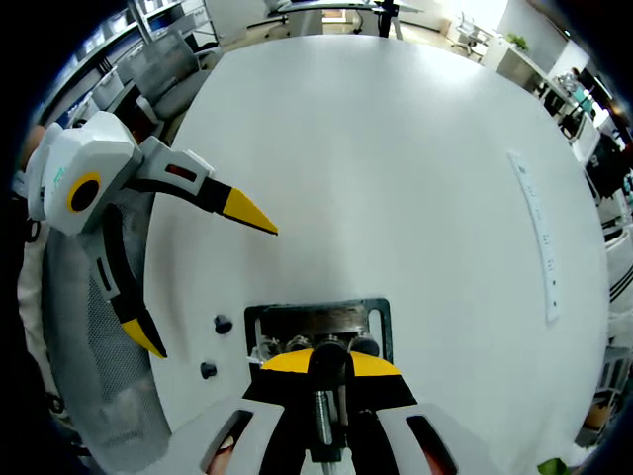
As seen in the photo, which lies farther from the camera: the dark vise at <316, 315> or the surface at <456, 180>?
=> The surface at <456, 180>.
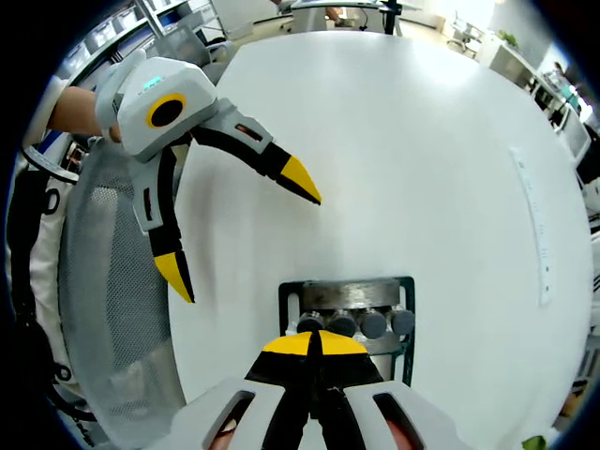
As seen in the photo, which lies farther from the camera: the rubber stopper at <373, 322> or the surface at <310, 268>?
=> The surface at <310, 268>.
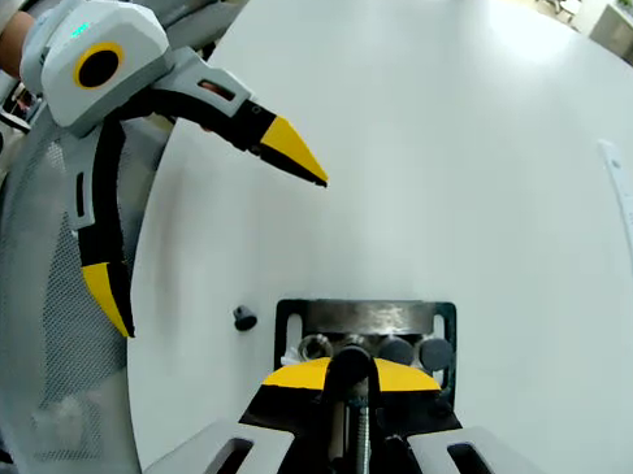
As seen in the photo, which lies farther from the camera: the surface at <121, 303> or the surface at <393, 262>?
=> The surface at <393, 262>.
